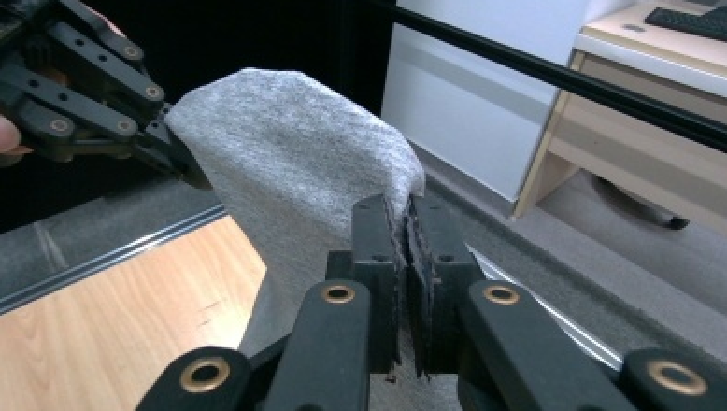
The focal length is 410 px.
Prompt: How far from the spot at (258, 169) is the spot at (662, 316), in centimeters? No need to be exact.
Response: ~154 cm

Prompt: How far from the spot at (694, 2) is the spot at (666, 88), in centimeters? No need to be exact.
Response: ~68 cm

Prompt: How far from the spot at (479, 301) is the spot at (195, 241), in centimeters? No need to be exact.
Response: ~63 cm

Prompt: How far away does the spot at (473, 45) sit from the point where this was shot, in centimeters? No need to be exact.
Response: Estimated at 107 cm.

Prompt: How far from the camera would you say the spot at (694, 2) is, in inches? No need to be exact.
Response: About 56 in.

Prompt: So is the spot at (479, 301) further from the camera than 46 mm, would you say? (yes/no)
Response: yes

